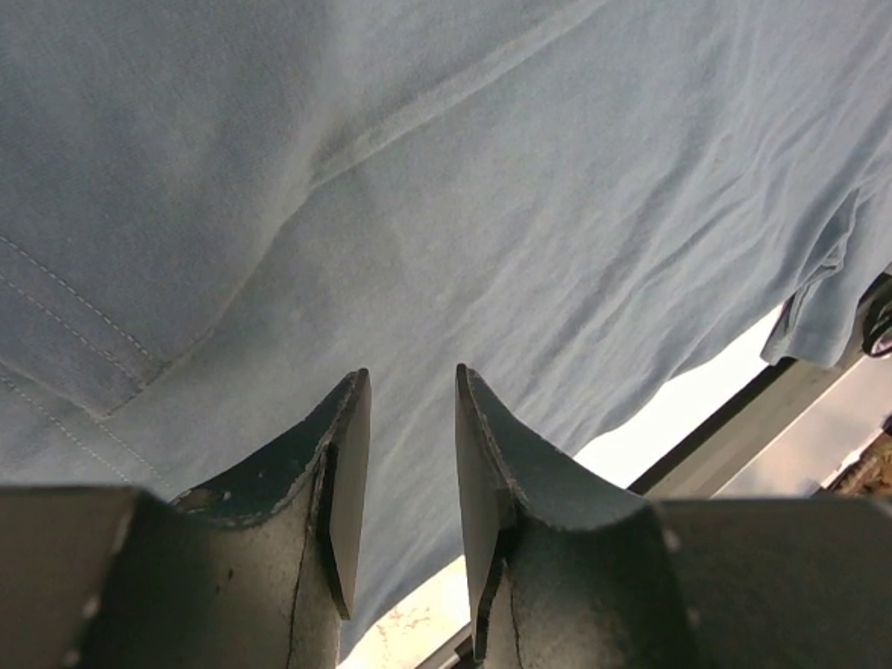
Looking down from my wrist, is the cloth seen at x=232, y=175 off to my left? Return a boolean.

True

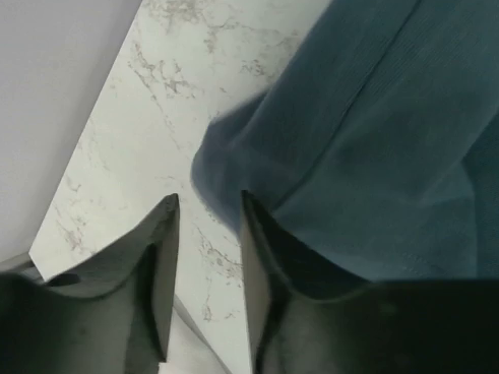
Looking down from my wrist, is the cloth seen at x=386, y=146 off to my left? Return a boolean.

False

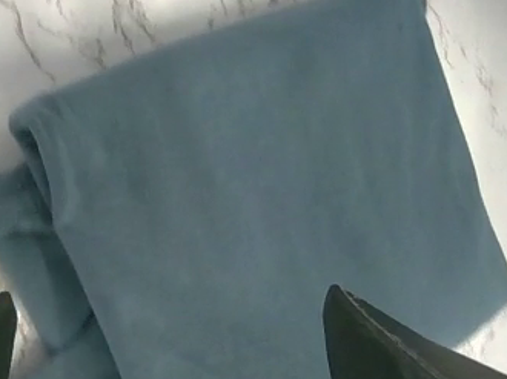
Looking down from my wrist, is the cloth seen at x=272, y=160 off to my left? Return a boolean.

False

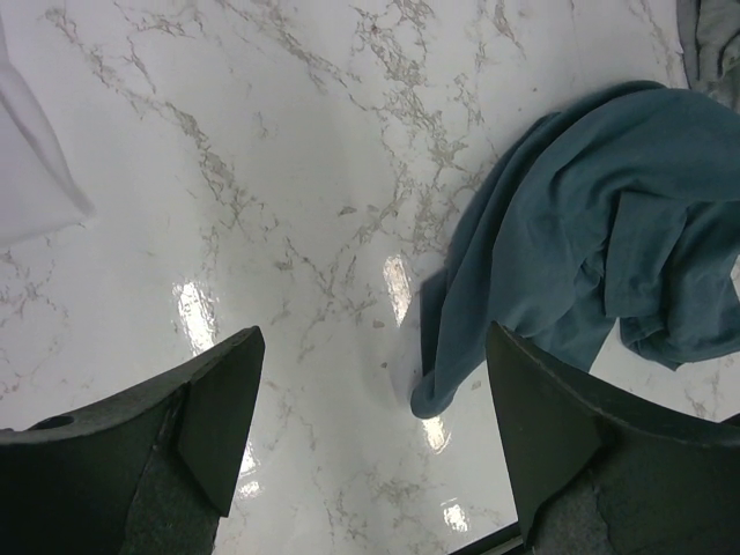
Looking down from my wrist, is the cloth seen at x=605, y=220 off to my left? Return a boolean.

False

